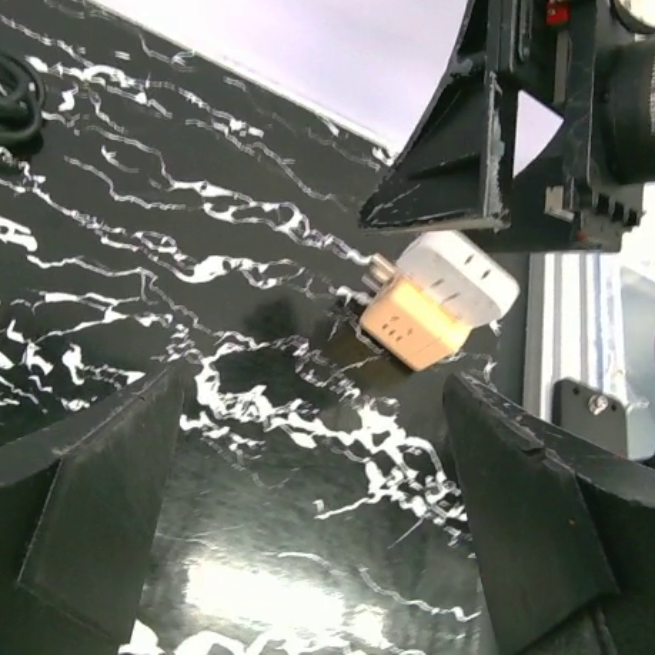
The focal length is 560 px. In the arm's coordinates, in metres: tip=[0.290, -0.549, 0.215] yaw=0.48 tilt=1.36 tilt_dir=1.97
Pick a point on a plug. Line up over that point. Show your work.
Plug: pixel (447, 290)
Going straight down, the gripper lands at: (182, 500)
Offset right in the image: about 0.128 m
Offset up in the image: about 0.117 m
Image right, in the arm's axes = (cos(yaw), sin(yaw)) = (cos(0.48), sin(0.48)) = (0.887, 0.462)
Image up, in the arm's axes = (-sin(yaw), cos(yaw)) = (-0.462, 0.887)
Move = offset right * image right + offset up * image up = 0.128 * (0.887, 0.462) + 0.117 * (-0.462, 0.887) = (0.059, 0.163) m
Goal = tip + move = (0.290, -0.549) + (0.059, 0.163) = (0.349, -0.386) m
Length of the move = sqrt(0.059^2 + 0.163^2) = 0.173 m
Lined up to begin with (within 0.02 m)? 0.173 >= 0.02, so no
